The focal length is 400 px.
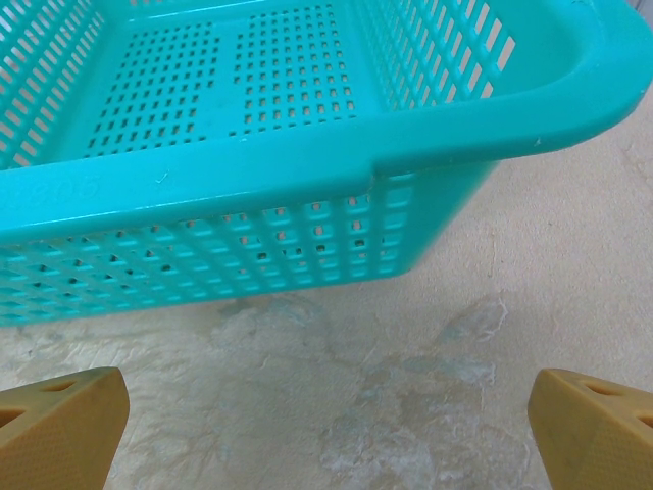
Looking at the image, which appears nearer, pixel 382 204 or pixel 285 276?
pixel 382 204

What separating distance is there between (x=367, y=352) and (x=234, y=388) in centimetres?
5.3

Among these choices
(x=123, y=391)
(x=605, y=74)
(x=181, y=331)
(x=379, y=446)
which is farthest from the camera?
(x=181, y=331)

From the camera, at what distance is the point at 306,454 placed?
0.14 m

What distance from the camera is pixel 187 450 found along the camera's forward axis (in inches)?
5.56

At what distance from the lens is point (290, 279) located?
0.507 ft

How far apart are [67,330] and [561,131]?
0.643ft

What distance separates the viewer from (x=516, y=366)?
14.7cm

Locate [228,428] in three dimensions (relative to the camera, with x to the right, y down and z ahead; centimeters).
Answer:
(-3.5, 6.7, 14.5)

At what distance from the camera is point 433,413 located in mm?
140

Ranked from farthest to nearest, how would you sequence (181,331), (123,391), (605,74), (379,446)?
1. (181,331)
2. (379,446)
3. (123,391)
4. (605,74)

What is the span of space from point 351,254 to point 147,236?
0.214 feet

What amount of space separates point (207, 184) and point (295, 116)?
18.5 cm

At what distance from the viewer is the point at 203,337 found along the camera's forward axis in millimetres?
167

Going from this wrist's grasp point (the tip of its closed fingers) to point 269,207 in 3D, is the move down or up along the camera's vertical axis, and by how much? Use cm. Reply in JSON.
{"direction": "up", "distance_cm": 4.0}

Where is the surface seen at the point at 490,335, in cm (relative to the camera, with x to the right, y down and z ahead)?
(6.4, 3.6, 15.5)

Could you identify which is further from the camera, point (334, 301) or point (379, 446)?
point (334, 301)

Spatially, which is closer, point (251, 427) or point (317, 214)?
point (317, 214)

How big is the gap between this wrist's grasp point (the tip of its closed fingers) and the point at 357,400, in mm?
58

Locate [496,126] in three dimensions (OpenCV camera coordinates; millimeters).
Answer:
(30, -20, 68)

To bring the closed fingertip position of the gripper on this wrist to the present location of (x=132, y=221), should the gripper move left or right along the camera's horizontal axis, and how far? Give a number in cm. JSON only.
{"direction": "left", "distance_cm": 3.4}

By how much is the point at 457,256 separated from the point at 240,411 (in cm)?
11.0

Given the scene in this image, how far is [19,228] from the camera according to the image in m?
0.07

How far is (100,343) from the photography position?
17.0 cm

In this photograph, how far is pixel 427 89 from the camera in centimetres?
18.2

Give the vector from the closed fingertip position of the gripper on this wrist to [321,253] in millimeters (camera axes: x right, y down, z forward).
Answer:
(-1, -30, 40)
